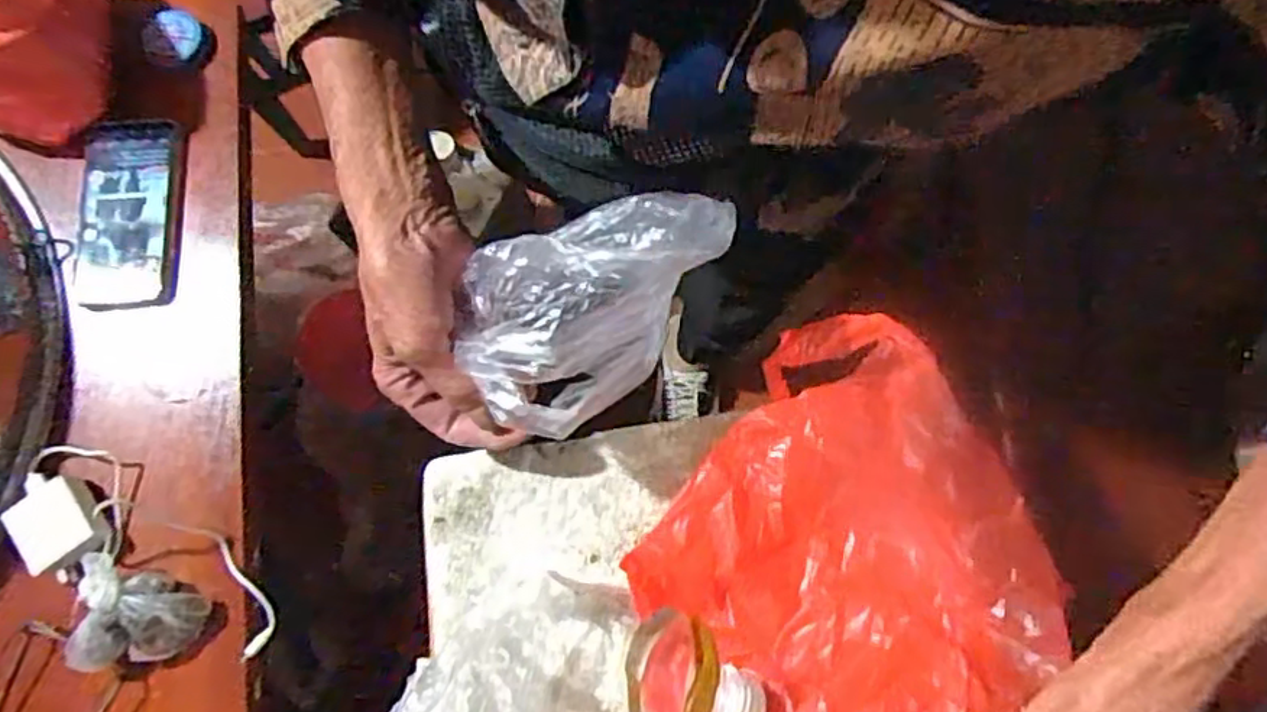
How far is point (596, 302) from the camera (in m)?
0.389
